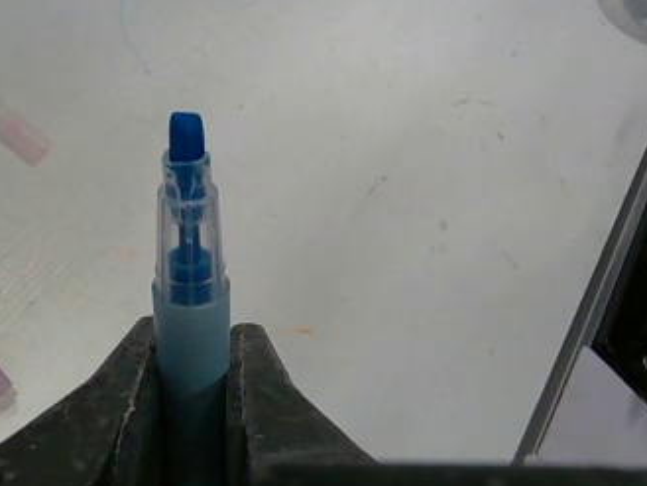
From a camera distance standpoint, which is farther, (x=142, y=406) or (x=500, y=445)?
(x=500, y=445)

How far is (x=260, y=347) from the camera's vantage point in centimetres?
12.7

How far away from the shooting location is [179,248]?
0.100 m

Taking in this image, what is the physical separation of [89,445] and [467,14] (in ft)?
1.819

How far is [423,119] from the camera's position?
0.520 m

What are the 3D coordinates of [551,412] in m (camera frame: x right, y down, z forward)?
(0.134, 0.101, 0.476)

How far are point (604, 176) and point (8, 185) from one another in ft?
1.405

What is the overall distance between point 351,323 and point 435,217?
0.102 metres

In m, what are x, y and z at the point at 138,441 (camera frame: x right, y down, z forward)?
(-0.022, 0.024, 0.091)

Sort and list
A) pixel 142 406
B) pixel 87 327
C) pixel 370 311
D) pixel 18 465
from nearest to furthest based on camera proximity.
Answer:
pixel 18 465 → pixel 142 406 → pixel 87 327 → pixel 370 311

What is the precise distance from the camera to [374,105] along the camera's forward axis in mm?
502

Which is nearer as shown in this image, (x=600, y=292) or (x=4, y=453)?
(x=4, y=453)

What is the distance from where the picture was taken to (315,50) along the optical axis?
495mm

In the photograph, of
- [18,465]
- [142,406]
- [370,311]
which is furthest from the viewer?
[370,311]

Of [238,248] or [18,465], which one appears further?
[238,248]

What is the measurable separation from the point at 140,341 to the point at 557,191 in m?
0.475

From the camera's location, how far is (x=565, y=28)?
64.6 centimetres

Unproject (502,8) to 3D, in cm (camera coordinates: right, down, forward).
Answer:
(13.6, -18.0, 61.4)

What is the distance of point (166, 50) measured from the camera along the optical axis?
436mm

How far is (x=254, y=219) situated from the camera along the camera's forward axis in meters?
0.422

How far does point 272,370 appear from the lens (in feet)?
0.375

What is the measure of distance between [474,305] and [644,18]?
393 mm

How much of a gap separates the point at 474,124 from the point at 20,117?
306mm
